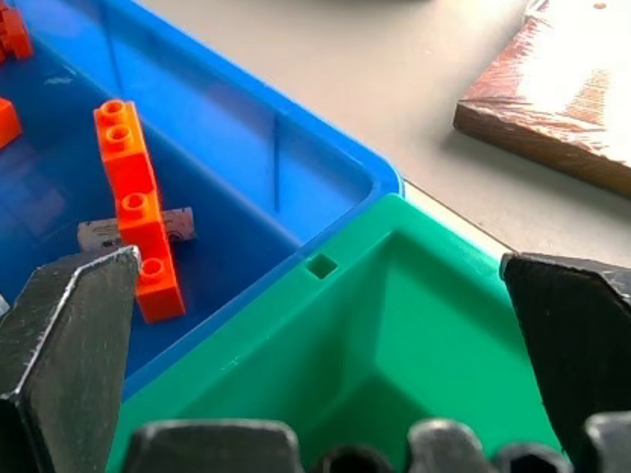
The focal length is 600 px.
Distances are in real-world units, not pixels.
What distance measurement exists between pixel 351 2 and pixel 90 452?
321 mm

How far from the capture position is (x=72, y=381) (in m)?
0.066

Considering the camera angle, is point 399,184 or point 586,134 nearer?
point 399,184

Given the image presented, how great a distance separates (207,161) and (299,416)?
4.98 inches

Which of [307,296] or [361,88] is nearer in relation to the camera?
[307,296]

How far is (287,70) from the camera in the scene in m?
0.301

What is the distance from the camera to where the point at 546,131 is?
9.97 inches

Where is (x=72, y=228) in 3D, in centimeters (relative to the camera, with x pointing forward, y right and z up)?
(24.6, -10.3, 0.4)

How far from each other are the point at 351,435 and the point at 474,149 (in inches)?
5.72

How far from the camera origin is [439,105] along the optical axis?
0.955 feet

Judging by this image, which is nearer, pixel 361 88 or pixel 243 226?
pixel 243 226

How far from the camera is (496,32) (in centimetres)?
32.4

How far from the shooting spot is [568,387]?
83mm

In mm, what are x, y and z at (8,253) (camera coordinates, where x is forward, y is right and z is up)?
(239, -127, -7)

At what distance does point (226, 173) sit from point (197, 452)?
0.681ft

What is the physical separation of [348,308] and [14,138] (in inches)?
8.28

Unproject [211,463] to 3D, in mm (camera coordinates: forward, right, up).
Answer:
(49, -9, -19)

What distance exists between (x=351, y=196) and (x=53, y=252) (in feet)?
0.415

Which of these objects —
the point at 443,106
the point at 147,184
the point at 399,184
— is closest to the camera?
the point at 399,184

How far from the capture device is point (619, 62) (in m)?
0.281

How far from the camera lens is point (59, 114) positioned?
11.59 inches

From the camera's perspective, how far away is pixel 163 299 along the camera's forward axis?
20.9 centimetres

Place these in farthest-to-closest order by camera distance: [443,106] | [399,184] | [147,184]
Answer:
1. [443,106]
2. [147,184]
3. [399,184]
